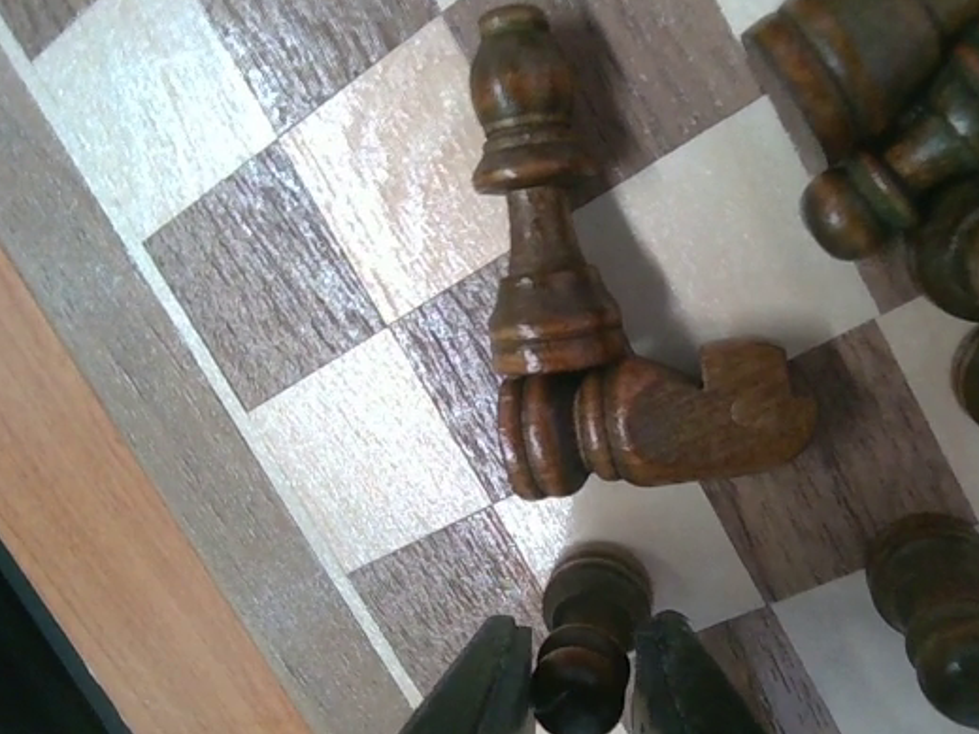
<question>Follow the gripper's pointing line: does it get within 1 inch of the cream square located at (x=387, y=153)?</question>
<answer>Nope</answer>
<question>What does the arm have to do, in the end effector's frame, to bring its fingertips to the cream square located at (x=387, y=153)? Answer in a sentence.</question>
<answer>The TCP reaches the cream square located at (x=387, y=153) after a tool-frame translation of 1.1 inches left, 2.2 inches up and 1.3 inches forward.</answer>
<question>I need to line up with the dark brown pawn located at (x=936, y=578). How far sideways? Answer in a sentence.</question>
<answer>The lateral move that lines the hand up with the dark brown pawn located at (x=936, y=578) is 1.6 inches right.</answer>
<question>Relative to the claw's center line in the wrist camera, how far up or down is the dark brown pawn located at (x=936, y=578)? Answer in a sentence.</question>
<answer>In the gripper's frame, the dark brown pawn located at (x=936, y=578) sits relative to its pointing line, up or down, at 0.6 inches up.</answer>
